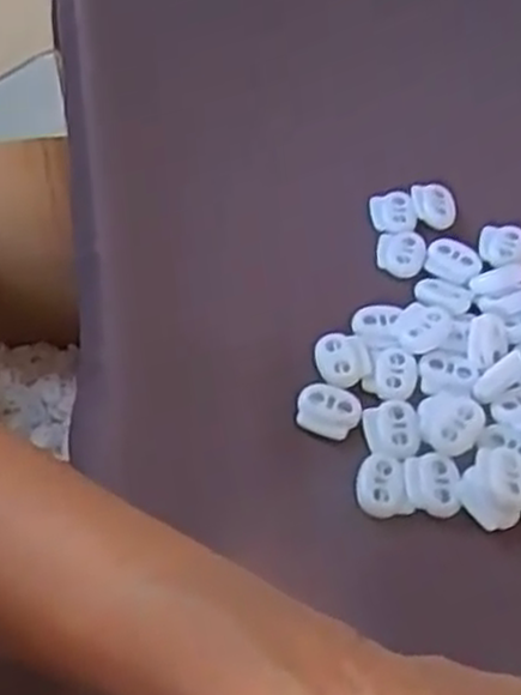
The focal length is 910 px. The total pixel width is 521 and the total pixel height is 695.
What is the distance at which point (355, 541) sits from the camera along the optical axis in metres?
0.30

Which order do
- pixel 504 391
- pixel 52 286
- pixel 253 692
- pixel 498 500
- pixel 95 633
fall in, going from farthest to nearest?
pixel 52 286
pixel 504 391
pixel 498 500
pixel 95 633
pixel 253 692

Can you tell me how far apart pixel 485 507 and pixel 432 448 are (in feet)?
0.09

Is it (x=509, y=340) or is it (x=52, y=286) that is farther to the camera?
(x=52, y=286)

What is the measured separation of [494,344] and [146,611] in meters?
0.17

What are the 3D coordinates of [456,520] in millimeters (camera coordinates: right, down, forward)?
(64, 57, 304)

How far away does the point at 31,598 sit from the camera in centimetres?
22.5

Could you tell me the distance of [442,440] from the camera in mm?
314

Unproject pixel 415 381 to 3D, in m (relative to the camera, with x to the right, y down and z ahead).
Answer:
(0.056, 0.012, 0.334)

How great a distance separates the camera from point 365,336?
0.34 meters

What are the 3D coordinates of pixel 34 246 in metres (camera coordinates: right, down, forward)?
(-0.199, -0.089, 0.795)

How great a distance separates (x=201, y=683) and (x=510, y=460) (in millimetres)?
147

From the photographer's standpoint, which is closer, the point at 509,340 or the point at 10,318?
the point at 509,340

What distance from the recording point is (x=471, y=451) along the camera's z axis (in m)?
0.31

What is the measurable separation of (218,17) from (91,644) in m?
0.49

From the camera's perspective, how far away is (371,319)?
1.136ft

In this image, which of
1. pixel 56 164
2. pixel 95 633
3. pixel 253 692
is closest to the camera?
pixel 253 692

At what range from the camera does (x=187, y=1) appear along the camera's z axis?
0.61 meters

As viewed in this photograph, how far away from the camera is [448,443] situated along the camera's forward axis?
1.027ft

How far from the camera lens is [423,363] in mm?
336

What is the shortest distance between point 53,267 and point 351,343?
1.751 ft

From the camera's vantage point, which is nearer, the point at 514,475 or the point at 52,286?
the point at 514,475

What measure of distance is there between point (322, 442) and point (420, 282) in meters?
0.08
